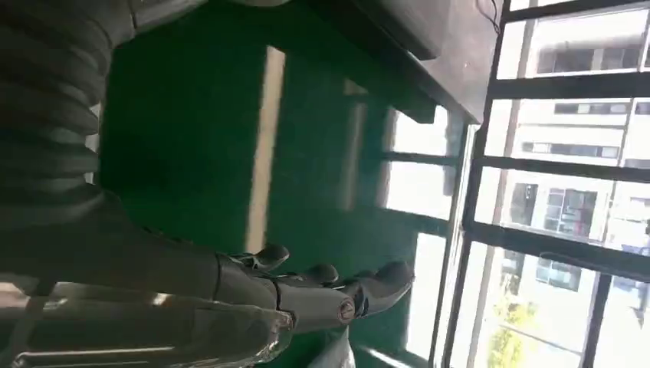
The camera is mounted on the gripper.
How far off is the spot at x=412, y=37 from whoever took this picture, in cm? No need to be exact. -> About 37 centimetres
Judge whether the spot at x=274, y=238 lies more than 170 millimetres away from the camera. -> Yes
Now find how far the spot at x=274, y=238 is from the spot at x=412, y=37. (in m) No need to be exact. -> About 0.27 metres
